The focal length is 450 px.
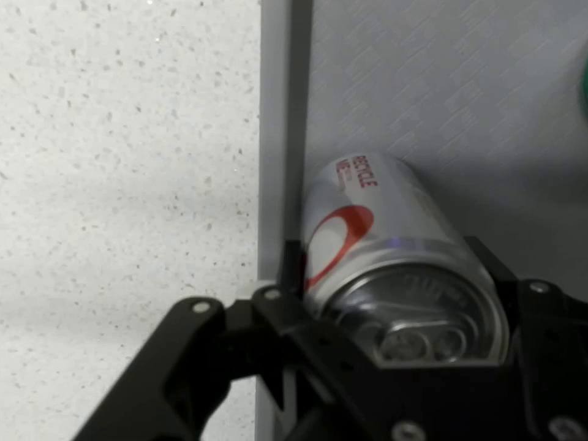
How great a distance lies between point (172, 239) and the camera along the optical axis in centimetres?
23.0

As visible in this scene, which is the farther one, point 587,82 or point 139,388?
point 587,82

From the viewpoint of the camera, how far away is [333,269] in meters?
0.130

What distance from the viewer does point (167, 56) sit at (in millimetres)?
195

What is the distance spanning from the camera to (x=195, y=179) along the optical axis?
0.712ft

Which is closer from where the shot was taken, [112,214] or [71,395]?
[112,214]

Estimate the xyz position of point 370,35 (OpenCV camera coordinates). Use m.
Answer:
(0.033, -0.079, 0.189)

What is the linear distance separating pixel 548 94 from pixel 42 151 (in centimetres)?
23.4

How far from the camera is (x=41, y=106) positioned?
0.204 metres

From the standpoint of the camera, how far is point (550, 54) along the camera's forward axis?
19.1 centimetres

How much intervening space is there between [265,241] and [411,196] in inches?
3.04

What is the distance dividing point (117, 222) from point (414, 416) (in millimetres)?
191

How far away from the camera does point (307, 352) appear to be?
9.0cm

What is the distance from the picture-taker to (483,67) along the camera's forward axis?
0.194m

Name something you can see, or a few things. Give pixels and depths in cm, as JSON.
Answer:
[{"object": "can", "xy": [373, 196], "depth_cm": 15.8}]

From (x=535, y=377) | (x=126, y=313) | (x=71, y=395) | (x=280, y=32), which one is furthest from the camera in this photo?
(x=71, y=395)

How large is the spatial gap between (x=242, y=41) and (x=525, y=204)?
0.155 metres

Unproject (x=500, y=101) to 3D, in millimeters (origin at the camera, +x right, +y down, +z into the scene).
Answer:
(92, -53, 199)
